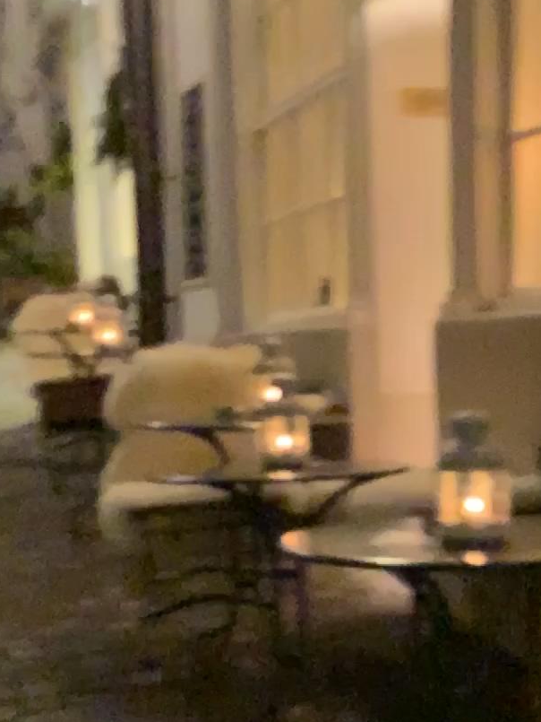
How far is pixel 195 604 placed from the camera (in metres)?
4.58

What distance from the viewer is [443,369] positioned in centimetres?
427

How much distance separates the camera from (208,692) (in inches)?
150

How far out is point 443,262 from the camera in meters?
4.47

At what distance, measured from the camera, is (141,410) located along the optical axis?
4.51m
